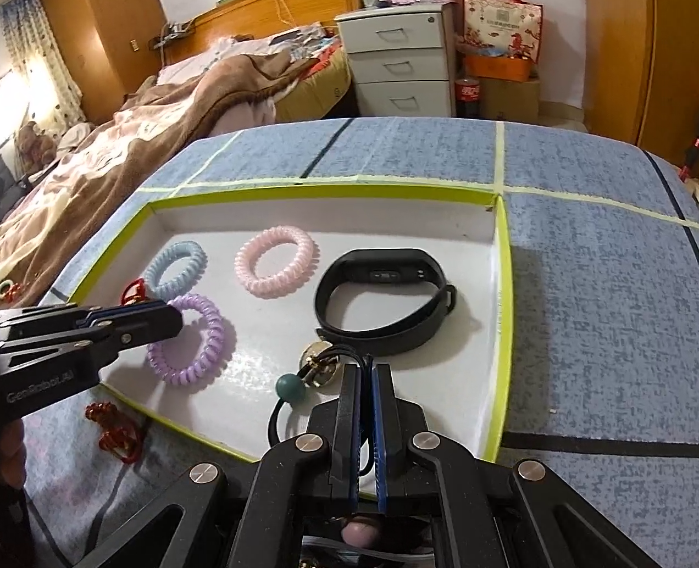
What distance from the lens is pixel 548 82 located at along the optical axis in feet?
3.901

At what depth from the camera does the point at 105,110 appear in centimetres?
171.4

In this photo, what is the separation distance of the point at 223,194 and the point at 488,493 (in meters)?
0.233

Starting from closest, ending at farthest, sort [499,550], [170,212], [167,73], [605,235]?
1. [499,550]
2. [605,235]
3. [170,212]
4. [167,73]

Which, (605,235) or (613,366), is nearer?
(613,366)

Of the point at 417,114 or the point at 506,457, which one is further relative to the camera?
the point at 417,114

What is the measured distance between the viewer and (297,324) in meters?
0.170

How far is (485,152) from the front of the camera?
0.241m

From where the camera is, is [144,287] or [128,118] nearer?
[144,287]

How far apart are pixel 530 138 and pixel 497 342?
0.217 metres

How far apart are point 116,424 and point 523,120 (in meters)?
1.631

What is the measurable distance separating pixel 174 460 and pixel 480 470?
0.459 ft

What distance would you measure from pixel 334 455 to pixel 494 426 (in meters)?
0.052

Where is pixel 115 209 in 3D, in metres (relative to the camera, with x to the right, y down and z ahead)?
(-0.451, -0.146, 0.527)

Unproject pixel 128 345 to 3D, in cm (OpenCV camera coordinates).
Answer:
(-11.2, 3.0, 14.4)

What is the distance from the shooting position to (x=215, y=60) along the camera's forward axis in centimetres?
134.0

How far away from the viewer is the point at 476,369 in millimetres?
134

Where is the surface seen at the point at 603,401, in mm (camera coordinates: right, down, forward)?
(108, 50, 108)

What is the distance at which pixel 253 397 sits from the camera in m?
0.148

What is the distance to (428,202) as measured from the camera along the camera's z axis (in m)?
0.179

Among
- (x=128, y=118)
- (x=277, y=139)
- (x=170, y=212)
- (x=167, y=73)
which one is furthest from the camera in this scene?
(x=167, y=73)

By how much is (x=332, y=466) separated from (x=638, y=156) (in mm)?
341

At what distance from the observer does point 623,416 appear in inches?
3.95
